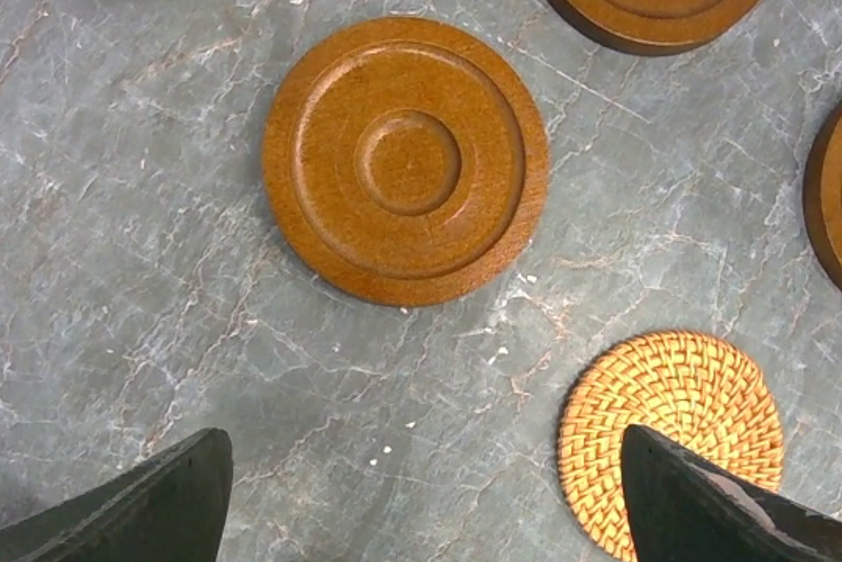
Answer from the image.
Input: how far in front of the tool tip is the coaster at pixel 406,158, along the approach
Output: 0.146 m
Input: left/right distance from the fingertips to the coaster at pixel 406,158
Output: left: 0.007 m
